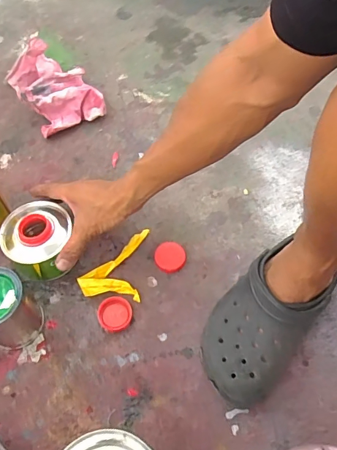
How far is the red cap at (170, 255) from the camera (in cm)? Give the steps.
Opposite edges: (153, 257), (186, 257)
Actual size ≈ 4.9 cm
Size in the image = 186 - 153 = 33 px
Focal length ≈ 400 px
Depth = focal length * actual size / size in the image = 400 * 4.9 / 33 = 59.4 cm
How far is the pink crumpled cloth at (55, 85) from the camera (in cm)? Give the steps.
Opposite edges: (31, 34), (90, 121)
Actual size ≈ 19.7 cm
Size in the image = sqrt((90 - 31)^2 + (121 - 34)^2) = 105 px
Depth = focal length * actual size / size in the image = 400 * 19.7 / 105 = 75.0 cm
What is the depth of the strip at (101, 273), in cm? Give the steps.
Opposite edges: (148, 229), (84, 295)
Actual size ≈ 13.6 cm
Size in the image = sqrt((148 - 84)^2 + (295 - 229)^2) = 92 px
Depth = focal length * actual size / size in the image = 400 * 13.6 / 92 = 59.1 cm
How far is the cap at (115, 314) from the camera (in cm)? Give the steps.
Opposite edges: (114, 296), (114, 332)
Actual size ≈ 5.1 cm
Size in the image = 332 - 296 = 36 px
Depth = focal length * actual size / size in the image = 400 * 5.1 / 36 = 56.7 cm
